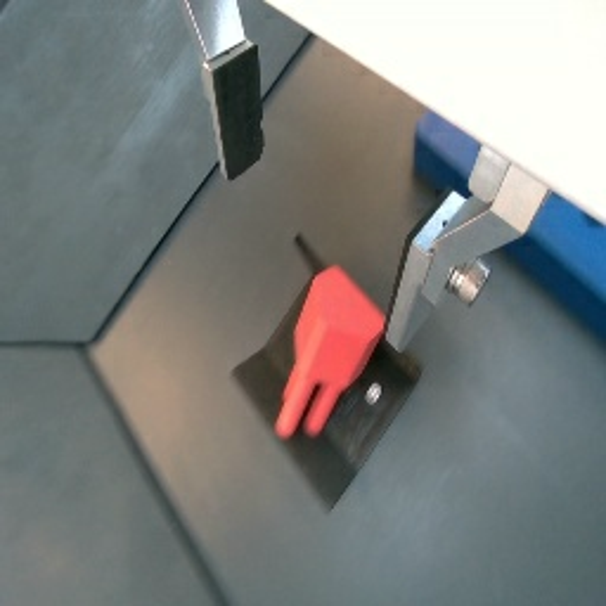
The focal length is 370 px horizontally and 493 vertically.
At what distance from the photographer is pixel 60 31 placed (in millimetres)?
343

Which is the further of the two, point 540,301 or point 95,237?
point 95,237

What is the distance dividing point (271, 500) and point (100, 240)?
0.878ft

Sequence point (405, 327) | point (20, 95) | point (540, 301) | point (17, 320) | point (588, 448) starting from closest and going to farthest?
point (405, 327)
point (588, 448)
point (540, 301)
point (20, 95)
point (17, 320)

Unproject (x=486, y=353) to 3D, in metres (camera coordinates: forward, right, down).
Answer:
(0.307, 0.159, 0.032)

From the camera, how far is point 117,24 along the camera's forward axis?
0.354 meters

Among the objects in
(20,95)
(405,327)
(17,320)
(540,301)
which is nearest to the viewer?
(405,327)

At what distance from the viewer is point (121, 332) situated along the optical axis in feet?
1.336

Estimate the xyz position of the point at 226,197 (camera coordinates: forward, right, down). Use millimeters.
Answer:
(402, -76, -86)

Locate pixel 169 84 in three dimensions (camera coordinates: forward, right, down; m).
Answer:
(0.377, -0.130, -0.169)

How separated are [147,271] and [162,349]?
0.072 m

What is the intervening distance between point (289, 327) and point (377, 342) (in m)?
0.098

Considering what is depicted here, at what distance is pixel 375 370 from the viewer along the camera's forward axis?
0.321 metres

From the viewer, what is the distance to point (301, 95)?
1.312 feet

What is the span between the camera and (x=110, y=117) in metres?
0.369

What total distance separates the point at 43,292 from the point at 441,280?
1.362 ft

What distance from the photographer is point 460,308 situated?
31.8 centimetres

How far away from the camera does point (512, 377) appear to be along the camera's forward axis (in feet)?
0.979

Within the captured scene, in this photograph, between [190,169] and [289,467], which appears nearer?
[289,467]

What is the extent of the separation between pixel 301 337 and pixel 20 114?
12.53 inches

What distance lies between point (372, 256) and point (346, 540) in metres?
0.189

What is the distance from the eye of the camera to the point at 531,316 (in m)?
0.303
